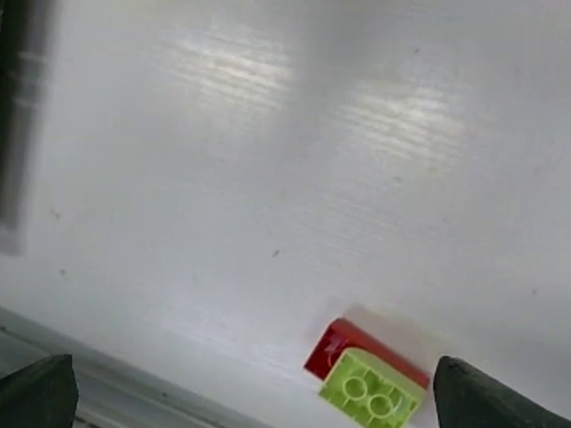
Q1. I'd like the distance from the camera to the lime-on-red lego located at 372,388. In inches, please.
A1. 13.2 in, roughly.

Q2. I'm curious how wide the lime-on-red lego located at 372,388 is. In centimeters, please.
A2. Around 4.9 cm, I'd say.

